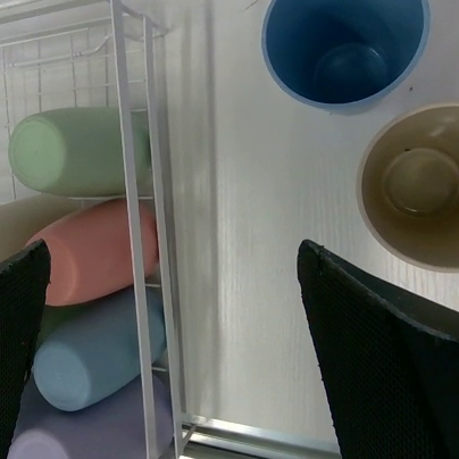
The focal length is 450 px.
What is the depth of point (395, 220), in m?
0.322
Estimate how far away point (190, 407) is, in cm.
41.9
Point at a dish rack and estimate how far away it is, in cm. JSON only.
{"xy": [69, 47], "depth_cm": 46.8}
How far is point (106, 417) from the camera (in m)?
0.328
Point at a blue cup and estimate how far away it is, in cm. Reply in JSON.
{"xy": [347, 22], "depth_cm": 32.1}
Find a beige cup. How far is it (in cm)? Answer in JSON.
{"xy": [450, 181], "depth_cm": 33.1}
